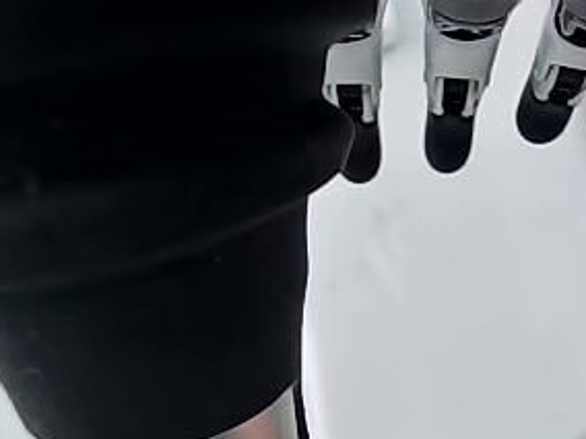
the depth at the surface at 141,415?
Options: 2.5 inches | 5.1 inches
2.5 inches
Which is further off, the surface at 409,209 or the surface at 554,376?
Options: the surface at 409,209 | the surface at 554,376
the surface at 409,209
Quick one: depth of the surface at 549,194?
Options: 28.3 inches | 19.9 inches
19.9 inches
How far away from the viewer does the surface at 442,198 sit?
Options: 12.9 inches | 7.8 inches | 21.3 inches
21.3 inches
